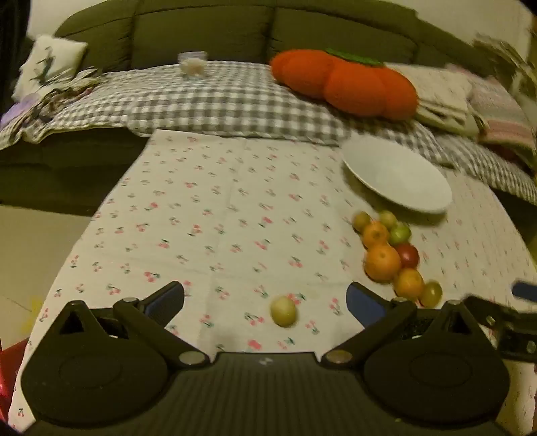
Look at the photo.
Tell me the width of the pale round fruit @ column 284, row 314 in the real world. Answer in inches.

0.9

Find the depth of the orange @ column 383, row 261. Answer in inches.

9.5

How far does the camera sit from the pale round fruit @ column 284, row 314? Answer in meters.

0.210

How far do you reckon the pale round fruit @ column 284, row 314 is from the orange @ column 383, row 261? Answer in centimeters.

11.8

